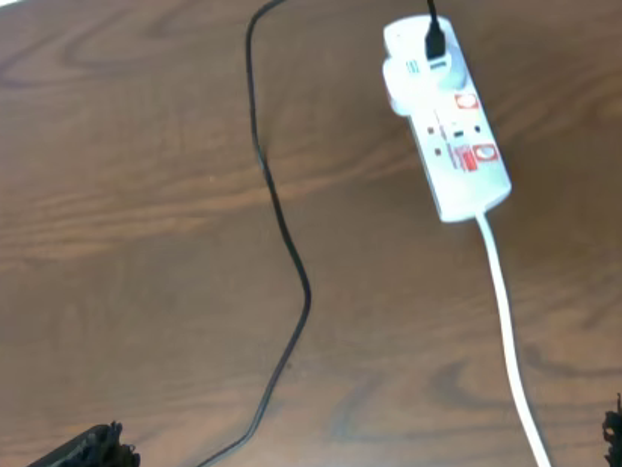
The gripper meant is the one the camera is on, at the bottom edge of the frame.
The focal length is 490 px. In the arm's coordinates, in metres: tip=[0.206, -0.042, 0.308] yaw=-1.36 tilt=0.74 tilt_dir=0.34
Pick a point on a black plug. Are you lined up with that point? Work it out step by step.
Black plug: at (437, 37)
Where the gripper would land if it went straight down: (399, 431)
Error right in the image ≈ 0.041 m
Error up in the image ≈ 0.308 m
Image right, in the arm's axes = (cos(yaw), sin(yaw)) = (cos(-1.36), sin(-1.36)) = (0.209, -0.978)
Image up, in the arm's axes = (-sin(yaw), cos(yaw)) = (0.978, 0.209)
Move = error right * image right + error up * image up = 0.041 * (0.209, -0.978) + 0.308 * (0.978, 0.209) = (0.310, 0.024) m
Target = tip + move = (0.206, -0.042) + (0.310, 0.024) = (0.516, -0.018) m
Length of the move = sqrt(0.310^2 + 0.024^2) = 0.311 m
Lined up (within 0.02 m)? 0.311 >= 0.02, so no
